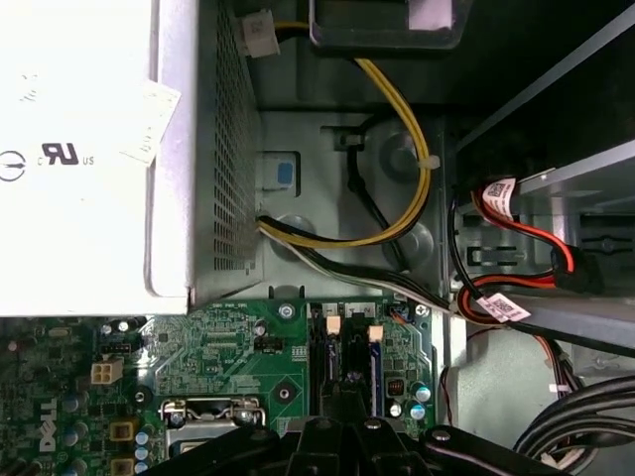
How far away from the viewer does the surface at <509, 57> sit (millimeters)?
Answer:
162 millimeters
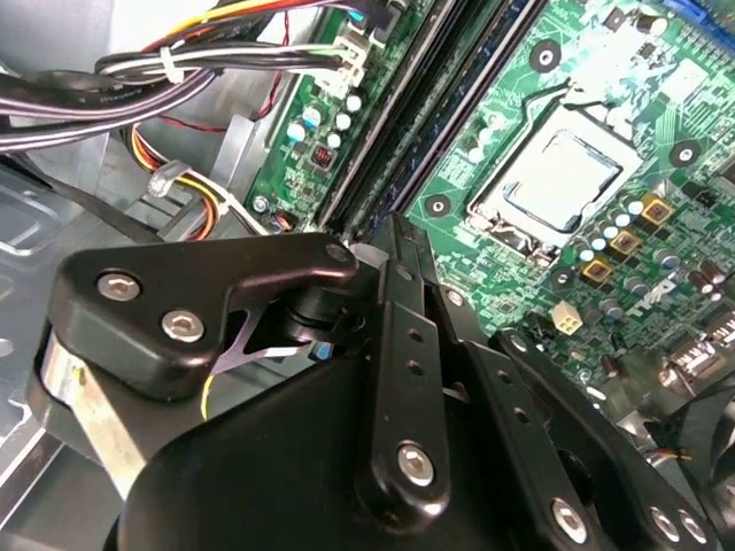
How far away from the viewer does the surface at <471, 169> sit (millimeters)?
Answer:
203 millimeters
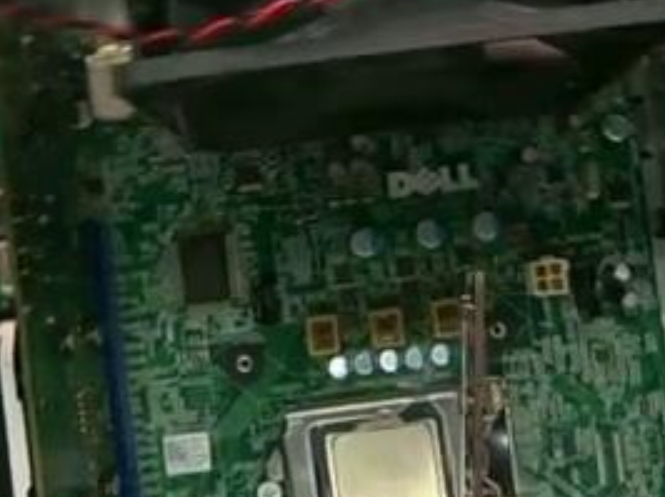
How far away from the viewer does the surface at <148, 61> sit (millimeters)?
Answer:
152 millimeters
